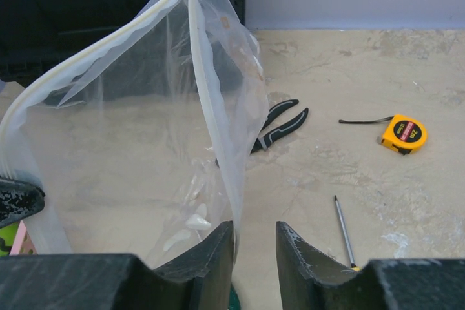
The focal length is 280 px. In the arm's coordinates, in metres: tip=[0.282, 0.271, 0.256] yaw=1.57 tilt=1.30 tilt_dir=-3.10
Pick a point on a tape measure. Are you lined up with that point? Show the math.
Tape measure: at (402, 134)
Going straight down, the gripper lands at: (280, 288)
Offset right in the picture ~ 0.193 m
Offset up in the picture ~ 0.202 m
Picture right, in the arm's axes = (cos(yaw), sin(yaw)) = (cos(1.57), sin(1.57)) = (0.001, 1.000)
Picture up, in the arm's axes = (-sin(yaw), cos(yaw)) = (-1.000, 0.001)
Move = offset right * picture right + offset up * picture up = 0.193 * (0.001, 1.000) + 0.202 * (-1.000, 0.001) = (-0.202, 0.193) m
Goal = tip + move = (0.282, 0.271) + (-0.202, 0.193) = (0.080, 0.464) m
Distance to move = sqrt((-0.202)**2 + 0.193**2) = 0.279 m
Lined up (within 0.02 m)? 0.279 >= 0.02, so no
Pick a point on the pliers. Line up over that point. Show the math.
Pliers: at (285, 130)
Going straight down, the gripper lands at: (280, 288)
Offset right in the picture ~ 0.020 m
Offset up in the picture ~ 0.231 m
Picture right, in the arm's axes = (cos(yaw), sin(yaw)) = (cos(1.57), sin(1.57)) = (0.001, 1.000)
Picture up, in the arm's axes = (-sin(yaw), cos(yaw)) = (-1.000, 0.001)
Move = offset right * picture right + offset up * picture up = 0.020 * (0.001, 1.000) + 0.231 * (-1.000, 0.001) = (-0.231, 0.020) m
Goal = tip + move = (0.282, 0.271) + (-0.231, 0.020) = (0.051, 0.291) m
Distance to move = sqrt((-0.231)**2 + 0.020**2) = 0.232 m
Lined up before the move (within 0.02 m)? 0.232 >= 0.02, so no
